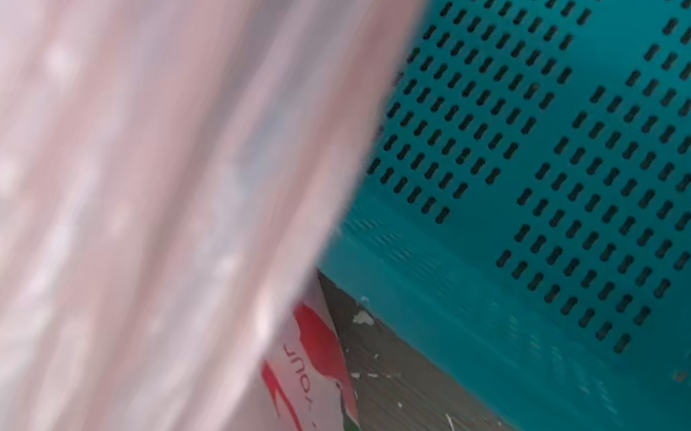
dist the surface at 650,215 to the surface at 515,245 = 6.1 cm
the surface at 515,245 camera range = 29.3 cm
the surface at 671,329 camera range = 27.2 cm
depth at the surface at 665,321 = 27.3 cm
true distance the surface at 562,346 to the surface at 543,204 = 6.6 cm
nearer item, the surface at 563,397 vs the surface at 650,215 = the surface at 563,397
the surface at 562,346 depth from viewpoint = 27.2 cm
